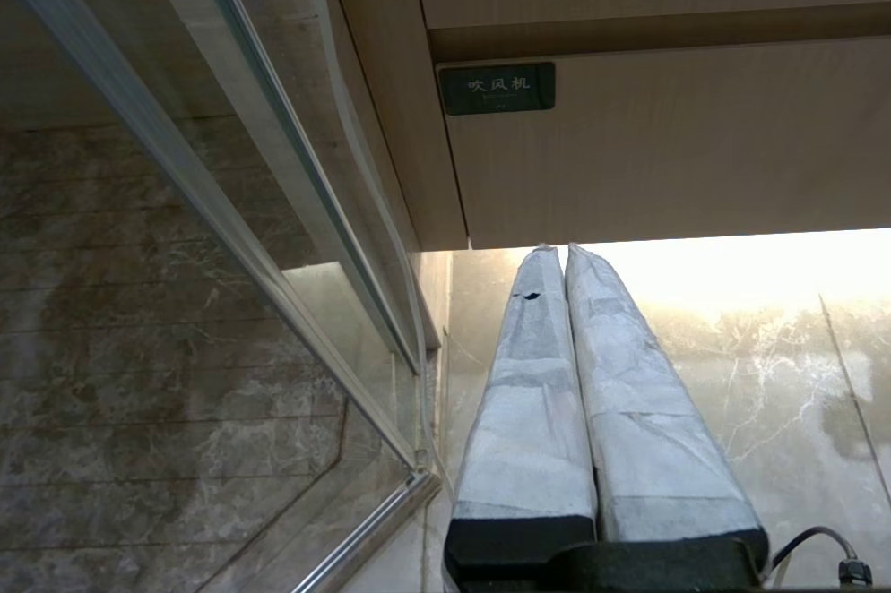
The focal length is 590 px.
the label at (496, 88) measured length:
0.10 m
